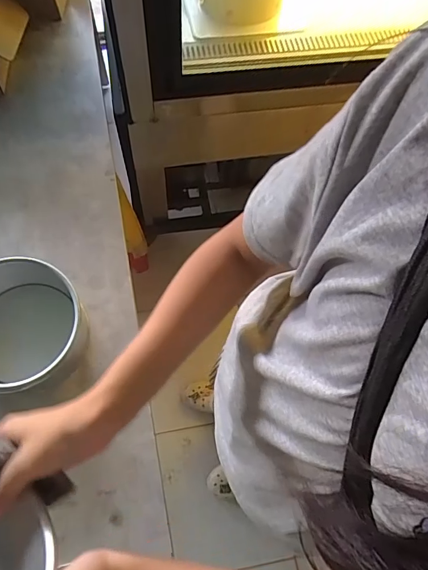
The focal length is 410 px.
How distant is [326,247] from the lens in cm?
25.4

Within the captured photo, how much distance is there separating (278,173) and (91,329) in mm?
422

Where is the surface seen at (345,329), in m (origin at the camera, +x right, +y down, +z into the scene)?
(0.079, 0.028, 0.248)

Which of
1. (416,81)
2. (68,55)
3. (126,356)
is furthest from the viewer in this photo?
(68,55)

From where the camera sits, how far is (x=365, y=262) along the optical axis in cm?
22.9

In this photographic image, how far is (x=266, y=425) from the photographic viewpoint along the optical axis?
0.34 m

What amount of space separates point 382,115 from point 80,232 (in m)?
0.57

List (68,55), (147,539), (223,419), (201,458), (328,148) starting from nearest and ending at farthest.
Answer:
(328,148)
(223,419)
(147,539)
(68,55)
(201,458)

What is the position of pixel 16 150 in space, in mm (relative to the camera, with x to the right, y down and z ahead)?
(-367, -246, 759)

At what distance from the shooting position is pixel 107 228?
710mm

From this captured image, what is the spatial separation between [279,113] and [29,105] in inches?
21.60

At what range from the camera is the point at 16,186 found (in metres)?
0.73

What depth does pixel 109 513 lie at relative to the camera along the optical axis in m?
0.54

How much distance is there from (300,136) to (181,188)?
487 millimetres

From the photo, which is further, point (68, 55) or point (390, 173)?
point (68, 55)

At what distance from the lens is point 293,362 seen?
32.6 centimetres

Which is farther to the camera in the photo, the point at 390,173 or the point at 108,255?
the point at 108,255

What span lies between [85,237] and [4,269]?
0.15m

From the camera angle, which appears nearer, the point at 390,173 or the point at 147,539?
the point at 390,173

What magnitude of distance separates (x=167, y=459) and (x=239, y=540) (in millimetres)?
312

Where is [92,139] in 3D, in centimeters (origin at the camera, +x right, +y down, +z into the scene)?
(-23.9, -28.0, 80.7)

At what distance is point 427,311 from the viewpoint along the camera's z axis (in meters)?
0.20

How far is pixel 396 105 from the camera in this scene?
22.6 cm
